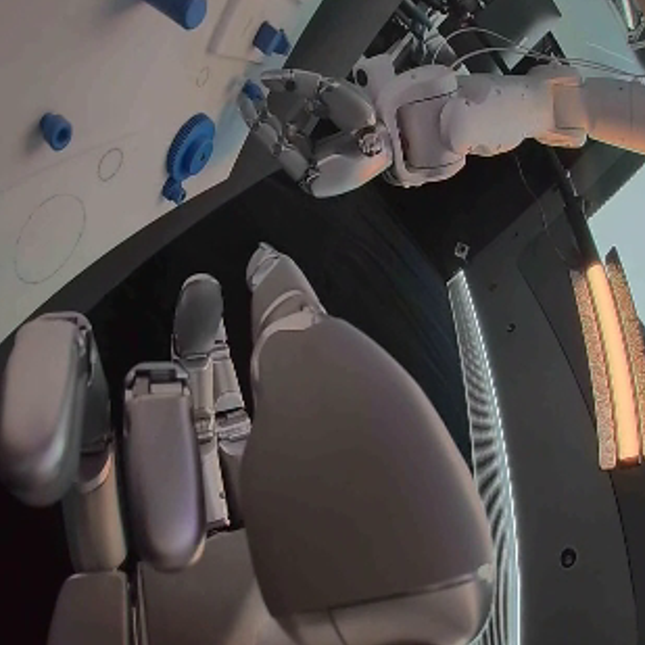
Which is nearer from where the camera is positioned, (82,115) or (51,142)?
(51,142)

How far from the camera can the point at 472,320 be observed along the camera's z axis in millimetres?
2777

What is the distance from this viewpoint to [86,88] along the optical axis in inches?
3.97

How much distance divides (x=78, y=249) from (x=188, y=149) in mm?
126

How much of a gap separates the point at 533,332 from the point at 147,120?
275.5 cm

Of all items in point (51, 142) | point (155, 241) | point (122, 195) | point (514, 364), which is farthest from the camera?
point (514, 364)

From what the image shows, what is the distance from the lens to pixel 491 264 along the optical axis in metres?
2.876

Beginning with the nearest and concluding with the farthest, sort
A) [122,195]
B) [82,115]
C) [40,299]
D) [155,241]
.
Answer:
[82,115] < [40,299] < [122,195] < [155,241]

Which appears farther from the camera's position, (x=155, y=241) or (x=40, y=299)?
(x=155, y=241)

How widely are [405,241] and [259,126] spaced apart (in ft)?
8.623

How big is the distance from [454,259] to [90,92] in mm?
3591

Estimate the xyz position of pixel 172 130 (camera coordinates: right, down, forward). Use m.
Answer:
(-0.126, -0.140, 0.206)

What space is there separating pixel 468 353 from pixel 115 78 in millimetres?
2998

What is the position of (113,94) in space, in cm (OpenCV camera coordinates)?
(-12.2, -11.8, 12.3)

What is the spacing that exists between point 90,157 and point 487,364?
9.375 ft

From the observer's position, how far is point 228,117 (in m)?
0.288

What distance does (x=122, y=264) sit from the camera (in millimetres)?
272

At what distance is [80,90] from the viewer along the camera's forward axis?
0.097 m

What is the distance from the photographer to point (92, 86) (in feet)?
0.342

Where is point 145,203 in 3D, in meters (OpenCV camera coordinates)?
(-0.172, -0.100, 0.236)

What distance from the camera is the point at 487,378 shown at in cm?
234.1

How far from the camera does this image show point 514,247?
106.17 inches
